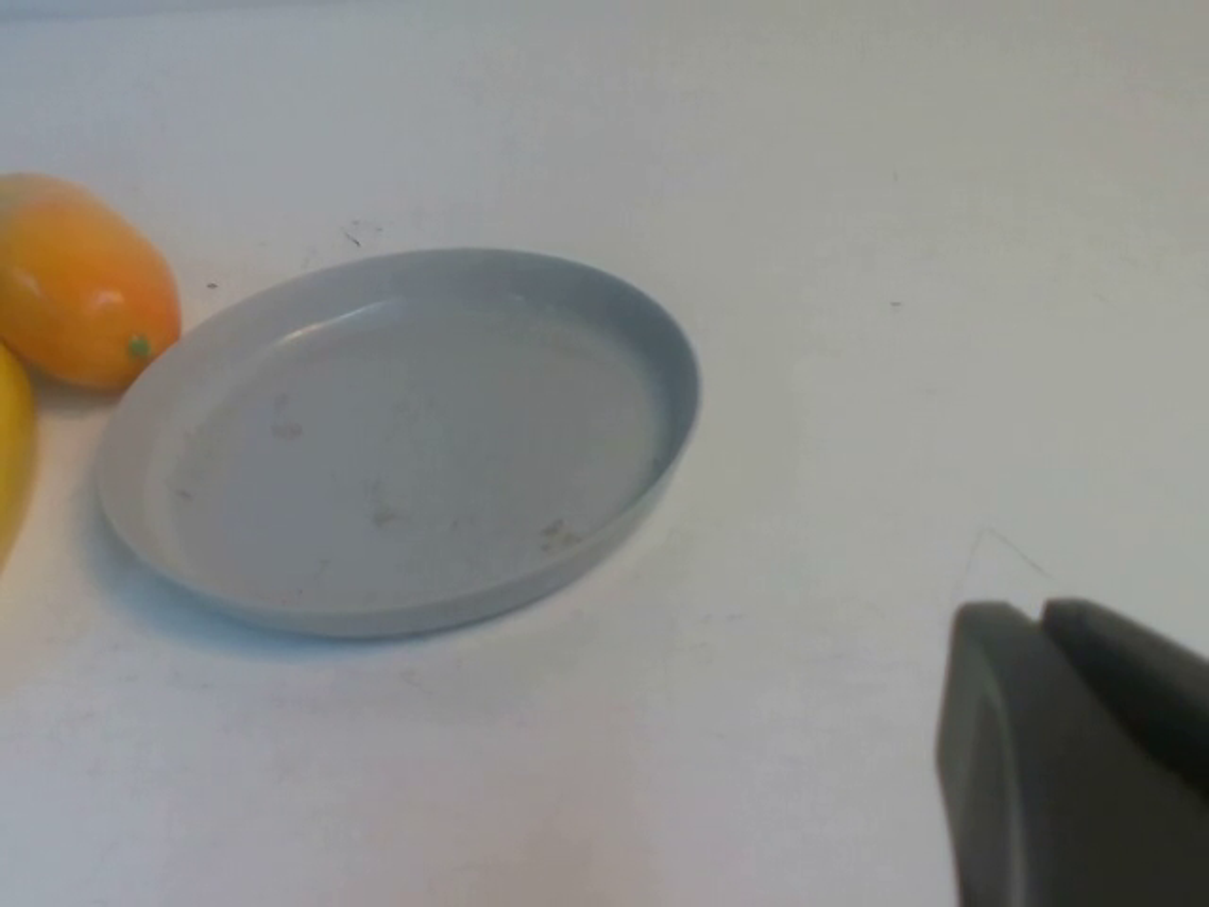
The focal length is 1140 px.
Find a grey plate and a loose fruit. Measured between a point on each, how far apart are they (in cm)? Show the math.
Grey plate: pixel (624, 361), depth: about 41.2 cm
Loose fruit: pixel (76, 286), depth: about 40.1 cm
Gap in the image plane: about 19.2 cm
Depth gap = 41.2 - 40.1 = 1.1 cm
Straight-line distance = sqrt(gap in the image plane^2 + depth gap^2) = sqrt(19.2^2 + 1.1^2) = 19.2 cm
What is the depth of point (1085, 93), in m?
0.55
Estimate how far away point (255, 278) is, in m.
0.49
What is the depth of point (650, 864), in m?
0.27
